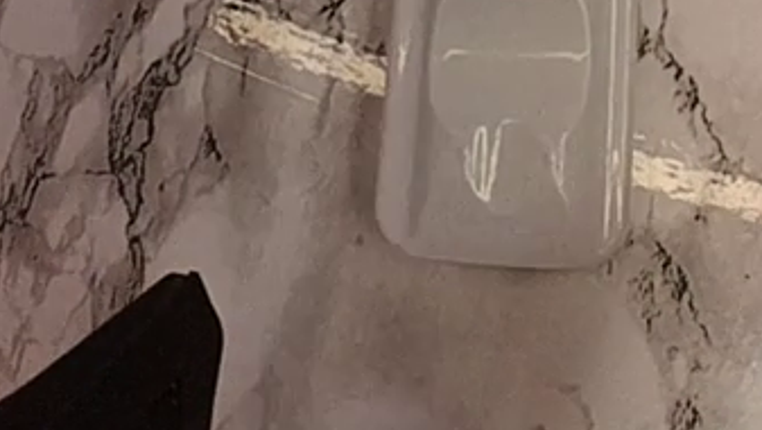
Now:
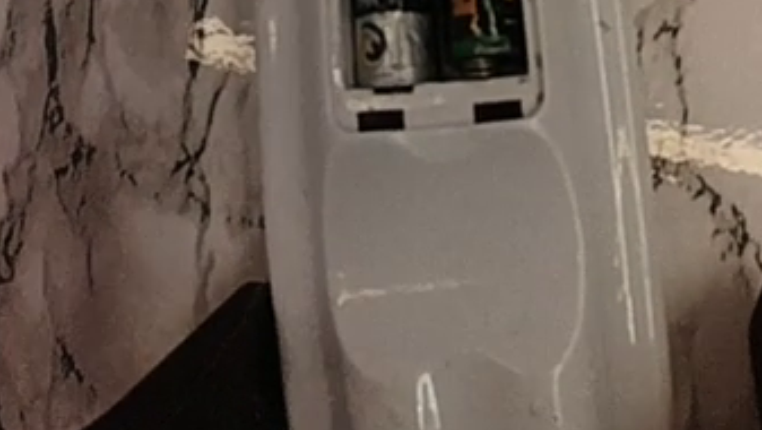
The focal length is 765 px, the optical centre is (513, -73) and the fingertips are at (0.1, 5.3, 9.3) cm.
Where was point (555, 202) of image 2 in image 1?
[577, 33]
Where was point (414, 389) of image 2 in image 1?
[473, 135]
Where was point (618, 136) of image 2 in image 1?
[619, 5]
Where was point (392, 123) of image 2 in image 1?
out of view
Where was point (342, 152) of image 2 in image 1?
out of view
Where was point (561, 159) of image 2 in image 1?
[584, 8]
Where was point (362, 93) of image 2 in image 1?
out of view
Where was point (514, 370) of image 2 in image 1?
[539, 129]
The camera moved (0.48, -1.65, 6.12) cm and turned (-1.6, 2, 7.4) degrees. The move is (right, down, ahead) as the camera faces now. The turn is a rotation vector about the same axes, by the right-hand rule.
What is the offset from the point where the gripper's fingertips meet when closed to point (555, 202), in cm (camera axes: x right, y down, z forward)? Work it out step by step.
Same point in image 1: (577, 33)
Lens distortion: small
With the camera's turn undone = (577, 33) rotated by (1.6, -2, -7.4) degrees = (562, 4)
Disparity in y = 4 − 202 = -198 px
Pixels from centre = 4 − (-73) = 77 px
Depth = (focal length × move down − pixels from centre × move ahead) ÷ disparity = (765 × (-1.65) − 77 × 6.12) ÷ (-198) = (-1262.25 − 471.24) ÷ (-198) = -1733.49 ÷ (-198) = 8.8 cm
Right of the camera ≈ 0.5 cm
Down from the camera ≈ 3.3 cm
Offset = (right, down, depth) − fingertips = (0.5, 3.3, 8.8) − (0.1, 5.3, 9.3) = (0.4, -2.0, -0.5) cm
Between the fingers? no
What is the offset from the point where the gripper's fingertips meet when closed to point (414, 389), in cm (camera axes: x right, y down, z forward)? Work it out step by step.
Same point in image 1: (473, 135)
Lens distortion: too large to triangulate
Depth by eye ≈ 7.3 cm
Right of the camera ≈ -1.1 cm
Down from the camera ≈ 5.1 cm
Offset = (right, down, depth) − fingertips = (-1.1, 5.1, 7.3) − (0.1, 5.3, 9.3) = (-1.2, -0.2, -2.0) cm
Between the fingers? maybe
